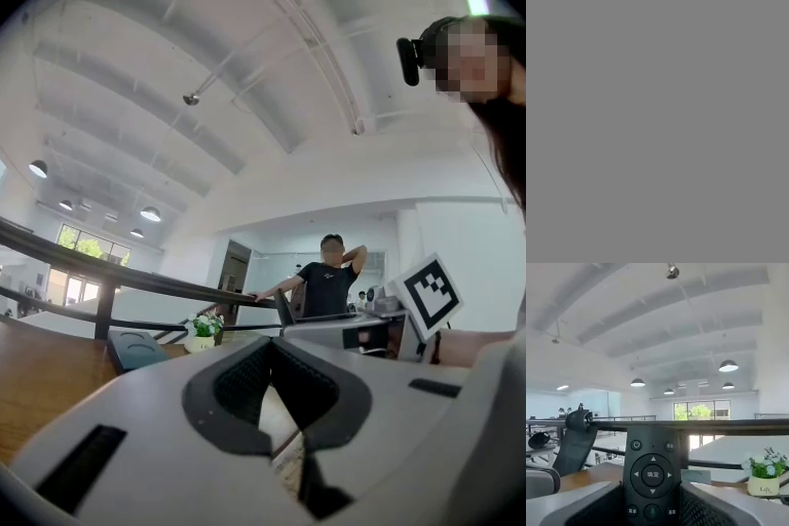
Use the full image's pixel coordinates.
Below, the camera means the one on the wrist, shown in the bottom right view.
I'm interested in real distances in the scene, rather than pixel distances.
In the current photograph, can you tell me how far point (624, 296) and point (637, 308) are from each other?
1.568ft

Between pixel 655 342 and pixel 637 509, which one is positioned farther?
pixel 655 342

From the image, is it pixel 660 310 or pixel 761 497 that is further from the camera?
pixel 660 310

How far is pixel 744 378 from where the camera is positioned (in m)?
5.38

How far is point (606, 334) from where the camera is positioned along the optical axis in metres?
4.12

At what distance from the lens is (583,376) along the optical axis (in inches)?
180.91

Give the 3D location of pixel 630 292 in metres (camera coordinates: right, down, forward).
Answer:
(-0.563, -2.255, 2.856)

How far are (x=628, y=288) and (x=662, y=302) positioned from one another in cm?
84.1

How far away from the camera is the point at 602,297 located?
2835 millimetres

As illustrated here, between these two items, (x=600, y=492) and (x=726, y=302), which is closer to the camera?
(x=600, y=492)

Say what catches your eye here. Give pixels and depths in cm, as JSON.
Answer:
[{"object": "black remote control", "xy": [652, 521], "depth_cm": 7.5}]

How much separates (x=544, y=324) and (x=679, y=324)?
3.65 metres

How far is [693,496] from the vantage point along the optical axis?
7.2cm

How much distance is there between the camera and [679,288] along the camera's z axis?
2843 millimetres

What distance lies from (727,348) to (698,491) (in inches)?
212.66

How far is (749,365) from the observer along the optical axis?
16.743 feet

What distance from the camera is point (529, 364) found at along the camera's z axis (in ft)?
10.79

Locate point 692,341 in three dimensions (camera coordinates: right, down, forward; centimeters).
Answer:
(113.4, -172.4, 450.2)
